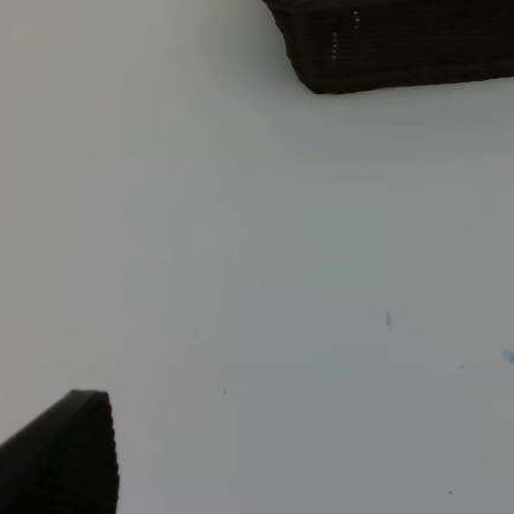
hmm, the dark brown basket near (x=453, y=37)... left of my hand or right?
right

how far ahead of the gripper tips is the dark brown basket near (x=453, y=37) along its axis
41.3 centimeters

